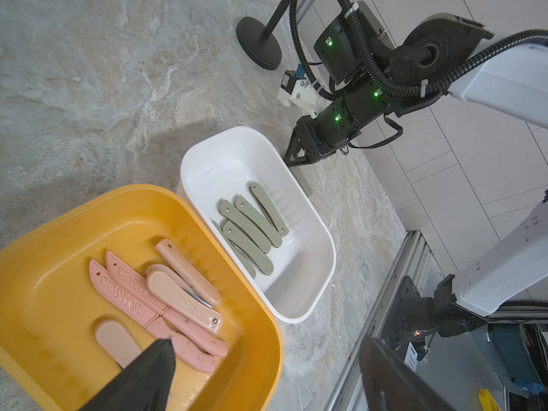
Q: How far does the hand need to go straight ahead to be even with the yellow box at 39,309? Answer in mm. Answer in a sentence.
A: Ignoring sideways offset, the yellow box at 39,309 is ahead of the fingertips along the approach axis by 79 millimetres.
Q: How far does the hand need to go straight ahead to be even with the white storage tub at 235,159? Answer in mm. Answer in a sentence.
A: Ignoring sideways offset, the white storage tub at 235,159 is ahead of the fingertips along the approach axis by 305 millimetres.
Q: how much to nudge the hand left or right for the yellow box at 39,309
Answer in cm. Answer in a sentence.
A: Lining my fingers up with the yellow box at 39,309 takes a sideways move of 19.9 centimetres left.
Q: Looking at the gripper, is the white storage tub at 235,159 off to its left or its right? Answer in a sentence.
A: Compared with the jaws, the white storage tub at 235,159 is off to the left.
